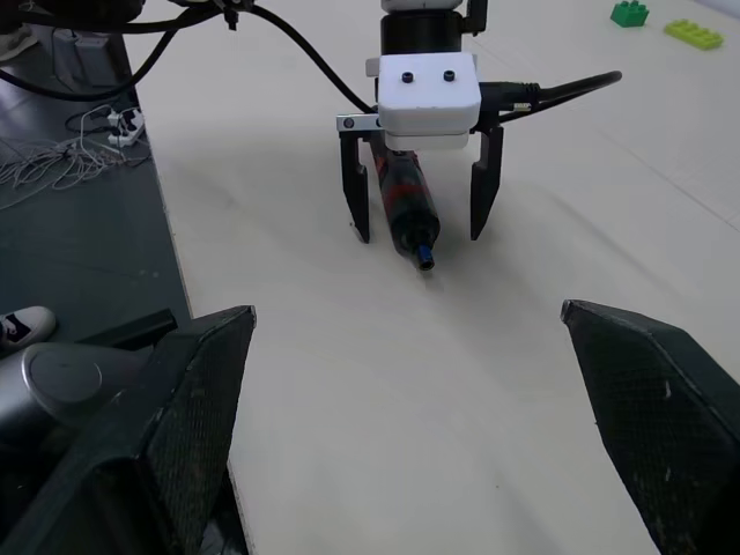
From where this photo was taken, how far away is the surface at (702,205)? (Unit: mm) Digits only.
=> 350
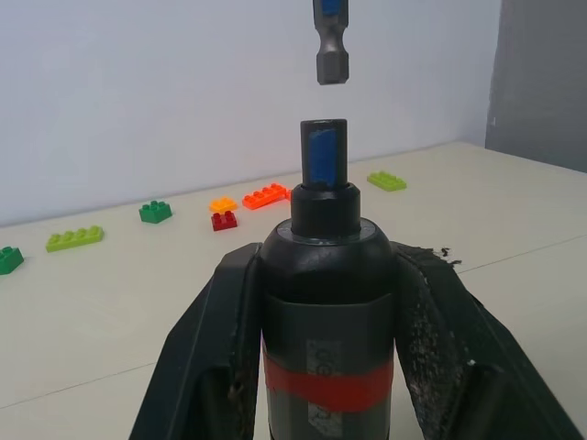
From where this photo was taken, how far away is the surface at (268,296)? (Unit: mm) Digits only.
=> 85
